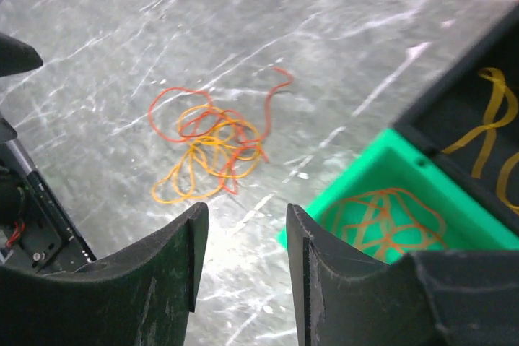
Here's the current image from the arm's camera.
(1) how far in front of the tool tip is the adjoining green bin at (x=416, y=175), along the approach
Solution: 2.6 inches
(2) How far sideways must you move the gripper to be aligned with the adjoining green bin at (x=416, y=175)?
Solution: Right 4.8 inches
